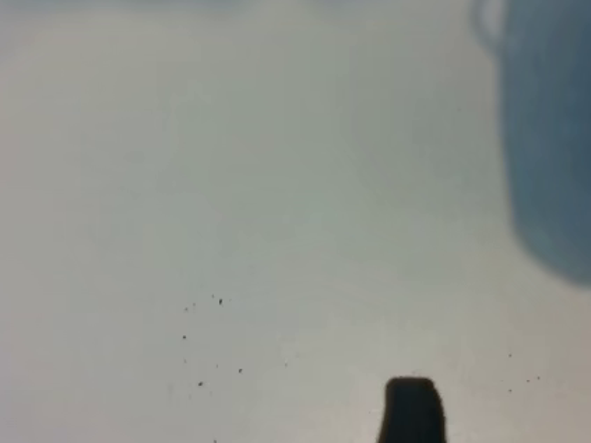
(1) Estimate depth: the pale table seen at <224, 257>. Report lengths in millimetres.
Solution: 284 millimetres or so.
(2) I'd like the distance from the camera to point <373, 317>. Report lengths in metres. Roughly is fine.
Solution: 0.29 metres, roughly.
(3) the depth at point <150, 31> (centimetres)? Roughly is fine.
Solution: Looks like 27 centimetres.
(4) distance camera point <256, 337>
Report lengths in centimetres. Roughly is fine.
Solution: 29 centimetres.
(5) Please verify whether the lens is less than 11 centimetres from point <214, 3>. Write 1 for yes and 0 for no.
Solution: 0
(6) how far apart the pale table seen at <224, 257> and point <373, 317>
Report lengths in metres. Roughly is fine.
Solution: Around 0.06 metres.
